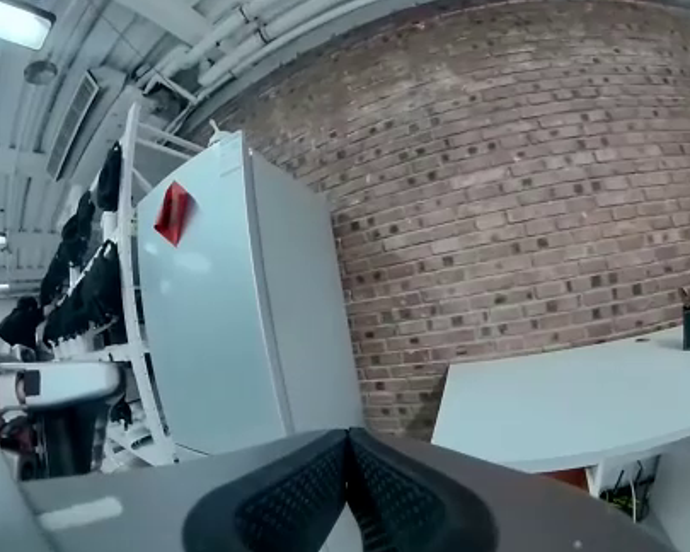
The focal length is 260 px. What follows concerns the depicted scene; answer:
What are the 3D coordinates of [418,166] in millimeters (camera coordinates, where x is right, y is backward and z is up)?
(305, -1035, 468)

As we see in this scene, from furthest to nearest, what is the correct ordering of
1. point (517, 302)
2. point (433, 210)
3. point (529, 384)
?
1. point (433, 210)
2. point (517, 302)
3. point (529, 384)

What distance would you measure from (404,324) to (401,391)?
0.294 meters

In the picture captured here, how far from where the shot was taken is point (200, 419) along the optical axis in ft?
2.058

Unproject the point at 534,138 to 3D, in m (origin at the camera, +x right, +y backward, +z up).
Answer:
(0.746, -0.841, 0.569)

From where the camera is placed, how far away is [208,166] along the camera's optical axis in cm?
63.3

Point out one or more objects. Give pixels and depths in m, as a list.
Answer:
- brick wall [556,171]: 0.805 m

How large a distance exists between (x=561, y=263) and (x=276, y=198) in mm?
1016

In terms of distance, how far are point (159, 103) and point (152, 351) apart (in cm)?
176.9

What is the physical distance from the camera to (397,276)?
1.055 m

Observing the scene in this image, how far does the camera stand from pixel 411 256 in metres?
1.036

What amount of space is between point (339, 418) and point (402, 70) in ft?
5.050

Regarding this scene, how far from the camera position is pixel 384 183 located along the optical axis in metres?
1.095

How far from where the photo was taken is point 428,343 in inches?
38.89

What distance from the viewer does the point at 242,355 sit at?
56.5cm

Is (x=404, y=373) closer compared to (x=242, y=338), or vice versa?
(x=242, y=338)

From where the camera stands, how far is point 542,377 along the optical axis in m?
0.610

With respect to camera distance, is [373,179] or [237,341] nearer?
[237,341]
